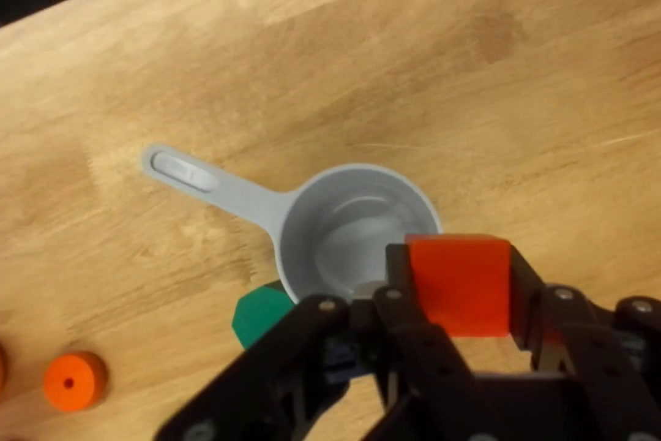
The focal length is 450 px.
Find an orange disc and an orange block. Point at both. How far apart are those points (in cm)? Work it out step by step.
Orange disc: at (74, 377), depth ≈ 28.7 cm
Orange block: at (461, 262), depth ≈ 14.5 cm
Gap across the image ≈ 23.4 cm
Depth gap = 28.7 - 14.5 = 14.2 cm
Straight-line distance = √(gap across the image² + depth gap²) = √(23.4² + 14.2²) = 27.4 cm
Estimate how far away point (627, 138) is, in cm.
27.5
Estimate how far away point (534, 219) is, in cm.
27.8
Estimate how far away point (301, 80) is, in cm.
29.2
